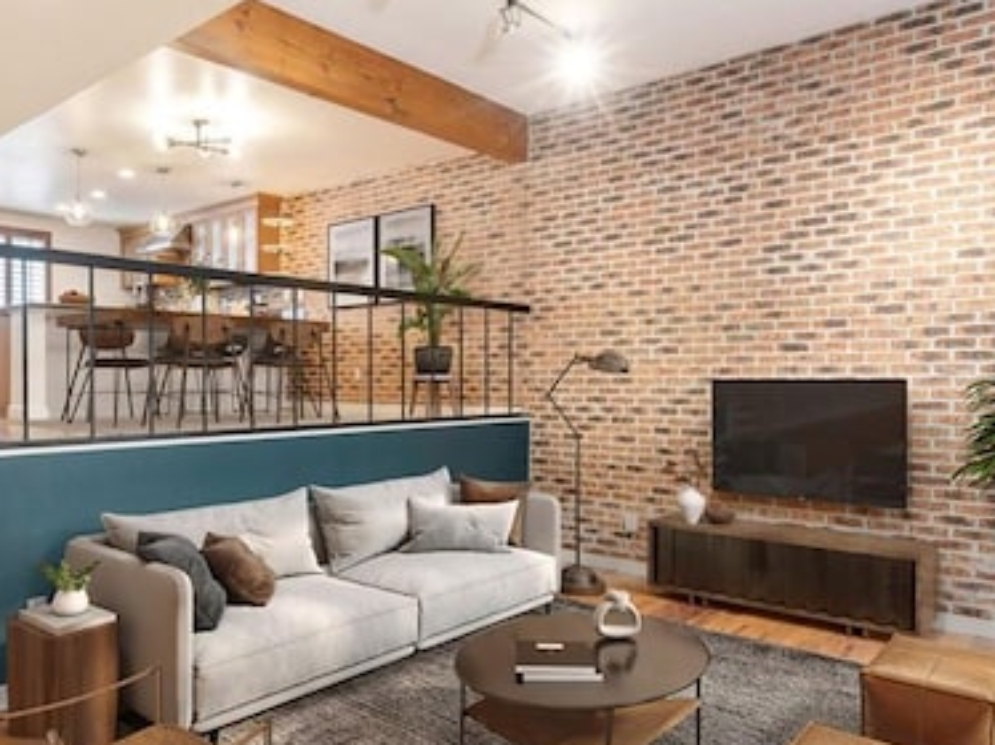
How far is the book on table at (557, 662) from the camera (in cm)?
277.0
